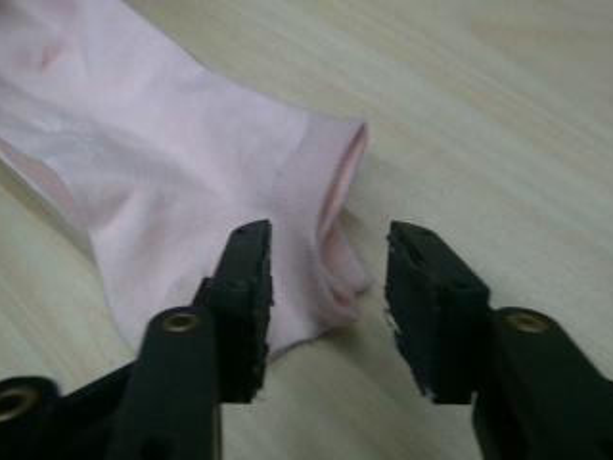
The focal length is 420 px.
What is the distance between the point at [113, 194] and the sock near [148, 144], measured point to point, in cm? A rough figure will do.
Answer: Approximately 3 cm.
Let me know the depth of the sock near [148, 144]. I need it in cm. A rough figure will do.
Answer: Approximately 16 cm.
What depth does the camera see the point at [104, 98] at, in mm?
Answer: Approximately 166 mm.
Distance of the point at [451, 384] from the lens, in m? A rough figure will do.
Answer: Approximately 0.08 m.
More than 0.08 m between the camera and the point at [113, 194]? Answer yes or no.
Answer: Yes.
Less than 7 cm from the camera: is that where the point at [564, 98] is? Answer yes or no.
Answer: No.
